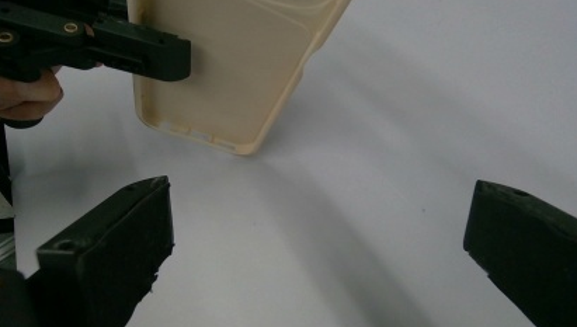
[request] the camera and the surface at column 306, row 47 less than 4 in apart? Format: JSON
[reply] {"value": false}
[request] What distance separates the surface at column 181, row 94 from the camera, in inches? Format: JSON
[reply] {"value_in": 7.0}
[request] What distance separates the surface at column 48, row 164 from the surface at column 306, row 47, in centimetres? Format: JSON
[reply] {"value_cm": 30.0}
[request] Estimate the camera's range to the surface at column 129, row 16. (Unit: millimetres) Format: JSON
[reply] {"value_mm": 137}
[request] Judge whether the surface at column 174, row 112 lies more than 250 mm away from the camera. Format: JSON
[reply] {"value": false}
